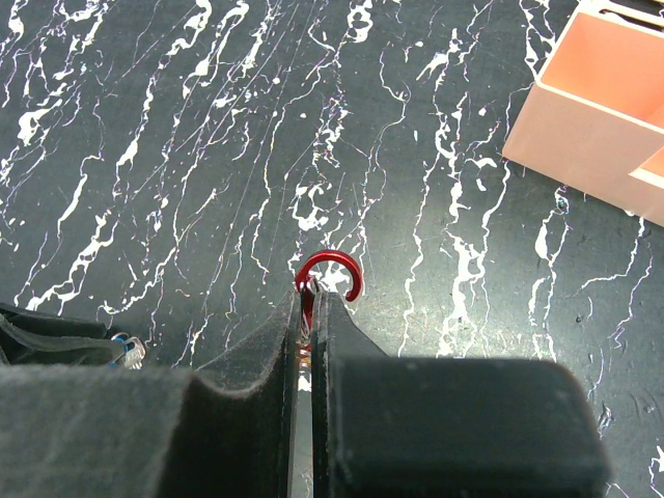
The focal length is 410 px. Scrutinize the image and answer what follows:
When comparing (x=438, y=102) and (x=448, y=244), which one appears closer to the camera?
(x=448, y=244)

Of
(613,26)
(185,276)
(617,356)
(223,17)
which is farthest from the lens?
(223,17)

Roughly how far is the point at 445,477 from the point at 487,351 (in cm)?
27.9

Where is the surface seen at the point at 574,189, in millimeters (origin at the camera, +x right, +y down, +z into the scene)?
(187, -49, 314)

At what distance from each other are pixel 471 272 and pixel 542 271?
51 millimetres

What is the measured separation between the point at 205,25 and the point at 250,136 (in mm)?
147

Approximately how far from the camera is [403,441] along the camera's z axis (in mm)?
37

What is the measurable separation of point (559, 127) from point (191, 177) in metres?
0.294

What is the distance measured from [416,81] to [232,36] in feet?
0.627

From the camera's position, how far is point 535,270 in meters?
0.301

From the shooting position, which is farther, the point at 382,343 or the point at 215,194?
the point at 215,194

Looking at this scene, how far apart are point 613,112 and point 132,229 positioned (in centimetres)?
36.9

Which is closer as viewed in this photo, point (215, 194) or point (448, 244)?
point (448, 244)

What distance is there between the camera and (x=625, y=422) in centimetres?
26.6

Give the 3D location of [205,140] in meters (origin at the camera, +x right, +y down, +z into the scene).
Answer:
(-0.117, -0.103, 0.375)

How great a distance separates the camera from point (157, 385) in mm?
37

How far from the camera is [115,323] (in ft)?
1.108

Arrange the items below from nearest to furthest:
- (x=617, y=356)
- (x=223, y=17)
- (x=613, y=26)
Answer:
(x=613, y=26) → (x=617, y=356) → (x=223, y=17)

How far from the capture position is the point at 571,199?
31.2 cm

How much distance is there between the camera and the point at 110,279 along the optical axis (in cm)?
34.9

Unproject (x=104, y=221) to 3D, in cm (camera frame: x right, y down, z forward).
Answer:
(-20.7, -2.8, 36.7)

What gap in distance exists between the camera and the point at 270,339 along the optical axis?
0.102m

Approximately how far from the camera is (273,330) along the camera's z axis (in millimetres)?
111
